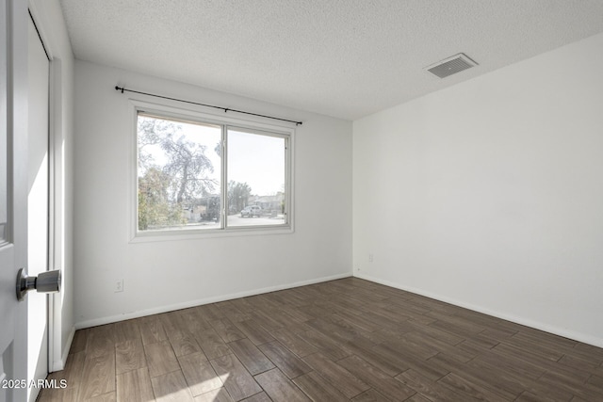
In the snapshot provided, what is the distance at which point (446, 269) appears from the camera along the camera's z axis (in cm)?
351

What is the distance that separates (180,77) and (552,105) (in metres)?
3.77

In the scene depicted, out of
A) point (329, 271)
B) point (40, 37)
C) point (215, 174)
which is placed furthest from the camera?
point (329, 271)

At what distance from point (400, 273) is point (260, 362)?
99.8 inches

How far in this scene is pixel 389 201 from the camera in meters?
4.23

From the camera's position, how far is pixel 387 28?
2.36 m

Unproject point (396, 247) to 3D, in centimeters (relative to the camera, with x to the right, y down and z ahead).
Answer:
(136, 66, 411)

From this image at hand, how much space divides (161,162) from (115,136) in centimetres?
49

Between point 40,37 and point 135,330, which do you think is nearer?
point 40,37

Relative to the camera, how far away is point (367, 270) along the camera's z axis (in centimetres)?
454

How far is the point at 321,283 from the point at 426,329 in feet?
5.90

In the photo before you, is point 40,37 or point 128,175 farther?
point 128,175

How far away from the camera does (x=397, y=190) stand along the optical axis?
4129 millimetres

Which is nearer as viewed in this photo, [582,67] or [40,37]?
[40,37]

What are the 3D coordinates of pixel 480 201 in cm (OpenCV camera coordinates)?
(200, 1, 322)

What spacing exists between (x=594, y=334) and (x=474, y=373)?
1329 mm

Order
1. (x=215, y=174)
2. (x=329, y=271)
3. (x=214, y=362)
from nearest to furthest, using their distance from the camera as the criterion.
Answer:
(x=214, y=362) → (x=215, y=174) → (x=329, y=271)

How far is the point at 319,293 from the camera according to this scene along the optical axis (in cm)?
386

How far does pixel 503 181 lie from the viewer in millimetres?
3025

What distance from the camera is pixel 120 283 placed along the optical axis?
2.91m

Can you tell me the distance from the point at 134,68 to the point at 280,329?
3023 mm

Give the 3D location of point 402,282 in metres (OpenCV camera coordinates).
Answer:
(1.41, 1.14, 4.01)

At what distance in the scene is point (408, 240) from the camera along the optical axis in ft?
13.0
